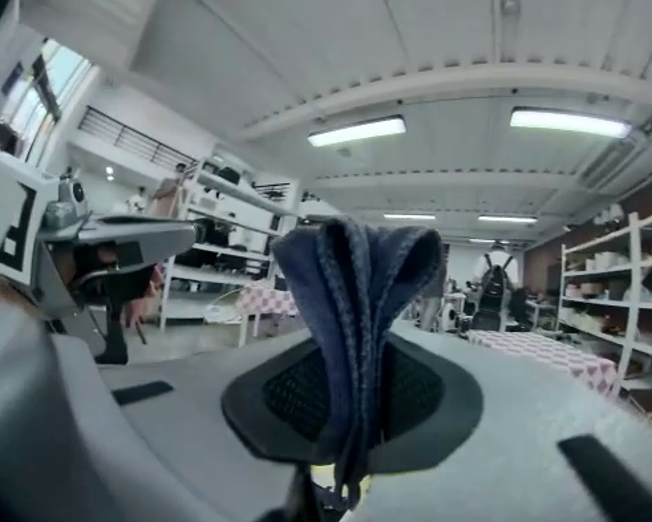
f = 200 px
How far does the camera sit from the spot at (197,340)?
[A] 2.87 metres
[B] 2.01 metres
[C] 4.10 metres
[B] 2.01 metres

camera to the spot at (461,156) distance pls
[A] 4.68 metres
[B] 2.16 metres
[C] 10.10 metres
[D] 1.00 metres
[B] 2.16 metres

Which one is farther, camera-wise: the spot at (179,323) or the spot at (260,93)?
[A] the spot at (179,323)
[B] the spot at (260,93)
[A] the spot at (179,323)

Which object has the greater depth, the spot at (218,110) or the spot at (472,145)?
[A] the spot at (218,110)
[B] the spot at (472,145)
[A] the spot at (218,110)

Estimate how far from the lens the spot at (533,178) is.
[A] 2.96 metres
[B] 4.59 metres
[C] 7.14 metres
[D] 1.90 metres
[D] 1.90 metres

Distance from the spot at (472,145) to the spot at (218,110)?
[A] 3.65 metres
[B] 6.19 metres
[A] 3.65 metres

